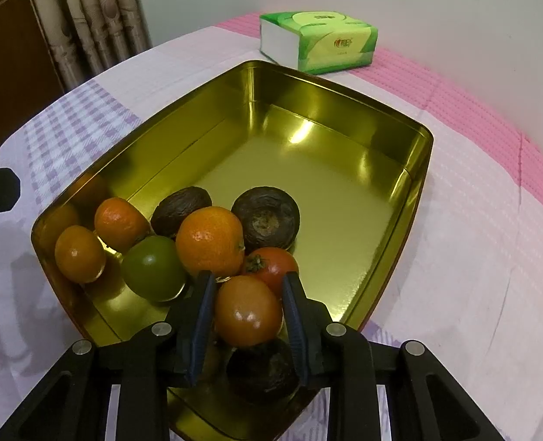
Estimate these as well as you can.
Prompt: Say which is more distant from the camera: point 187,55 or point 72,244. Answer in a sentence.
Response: Of the pair point 187,55 and point 72,244, the one farther out is point 187,55.

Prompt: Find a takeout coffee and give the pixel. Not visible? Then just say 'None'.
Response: None

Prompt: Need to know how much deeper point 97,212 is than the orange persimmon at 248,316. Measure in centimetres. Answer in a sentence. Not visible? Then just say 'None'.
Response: The extra depth of point 97,212 over the orange persimmon at 248,316 is 4 cm.

